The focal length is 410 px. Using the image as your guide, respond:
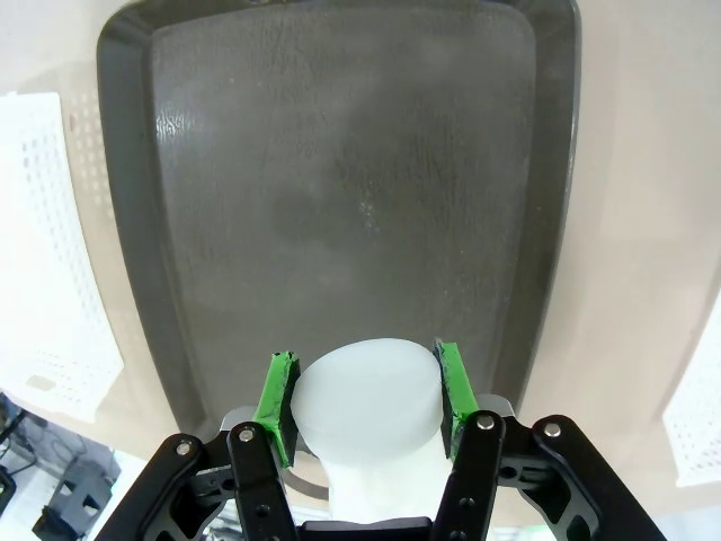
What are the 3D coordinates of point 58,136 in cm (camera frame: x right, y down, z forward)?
(-24.0, -11.3, 24.6)

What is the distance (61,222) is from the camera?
0.924ft

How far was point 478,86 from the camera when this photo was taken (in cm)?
19.7

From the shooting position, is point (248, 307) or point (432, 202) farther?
point (248, 307)

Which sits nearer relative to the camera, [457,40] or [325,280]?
[457,40]

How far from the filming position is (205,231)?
26.2 cm

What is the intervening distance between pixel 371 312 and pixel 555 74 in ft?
0.61

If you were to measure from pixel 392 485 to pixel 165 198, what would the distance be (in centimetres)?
23.0

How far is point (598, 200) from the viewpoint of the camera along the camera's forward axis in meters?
0.21

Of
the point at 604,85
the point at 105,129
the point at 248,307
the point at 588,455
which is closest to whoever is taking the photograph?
the point at 588,455

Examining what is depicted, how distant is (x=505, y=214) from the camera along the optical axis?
0.23m

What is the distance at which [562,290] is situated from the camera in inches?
9.64

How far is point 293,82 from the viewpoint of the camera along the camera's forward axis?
211mm

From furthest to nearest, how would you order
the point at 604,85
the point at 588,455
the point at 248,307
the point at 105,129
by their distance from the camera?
the point at 248,307 > the point at 105,129 > the point at 604,85 > the point at 588,455

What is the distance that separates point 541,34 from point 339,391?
0.20 meters

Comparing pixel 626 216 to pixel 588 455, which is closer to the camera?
pixel 588 455

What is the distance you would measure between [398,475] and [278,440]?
0.141 ft

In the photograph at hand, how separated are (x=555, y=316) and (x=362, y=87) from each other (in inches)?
7.46

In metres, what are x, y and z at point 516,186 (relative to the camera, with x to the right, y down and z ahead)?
(0.089, -0.053, 0.218)

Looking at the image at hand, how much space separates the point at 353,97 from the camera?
0.691ft

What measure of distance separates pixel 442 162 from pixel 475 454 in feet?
0.56

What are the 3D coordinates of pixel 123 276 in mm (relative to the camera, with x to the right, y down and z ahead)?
(-194, -3, 296)

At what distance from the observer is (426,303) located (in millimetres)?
261
